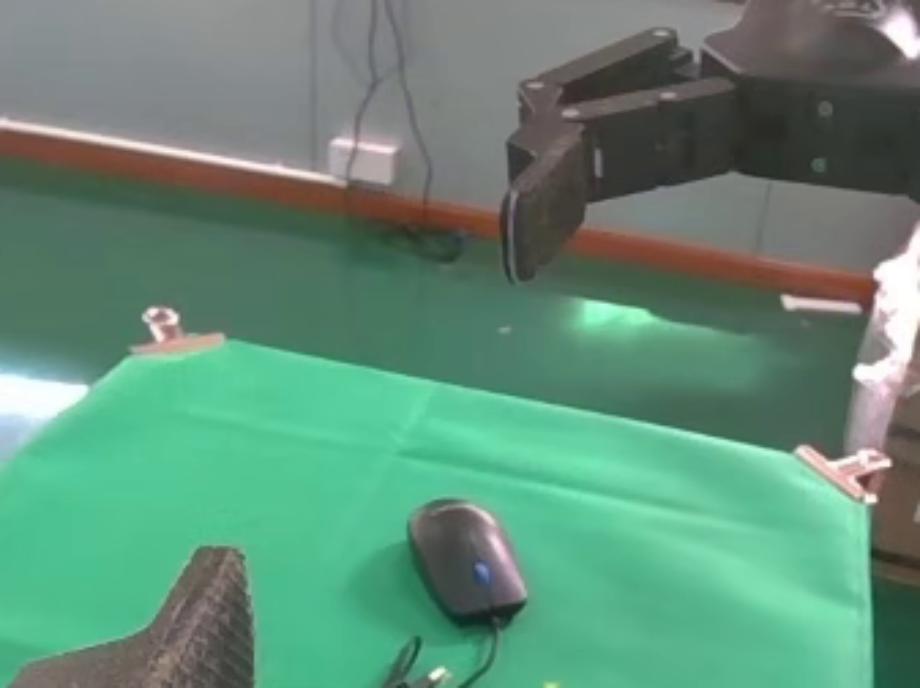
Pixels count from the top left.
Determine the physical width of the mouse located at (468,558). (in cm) 5.7
